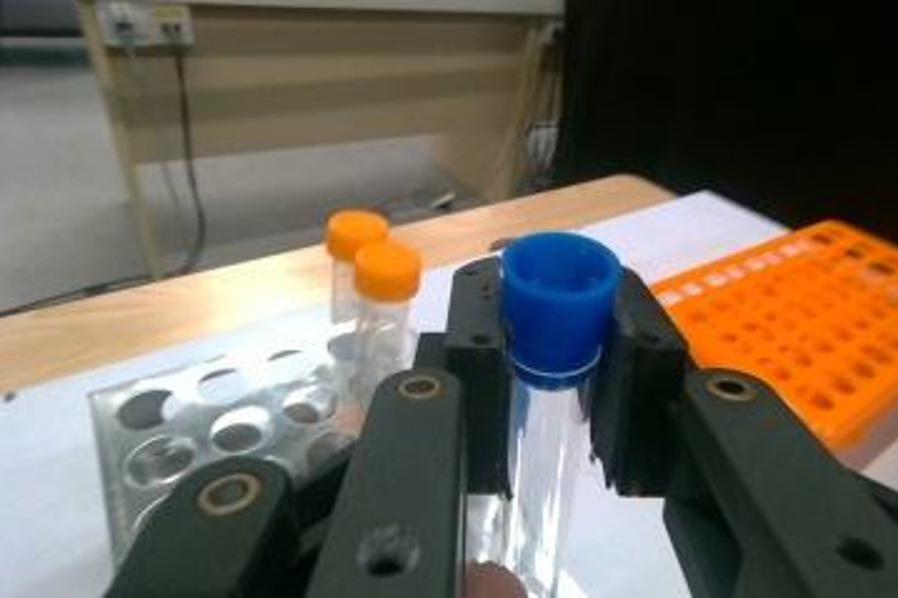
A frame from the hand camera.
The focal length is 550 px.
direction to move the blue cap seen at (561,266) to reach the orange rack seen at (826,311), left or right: right
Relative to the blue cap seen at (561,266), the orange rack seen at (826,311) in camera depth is farther.
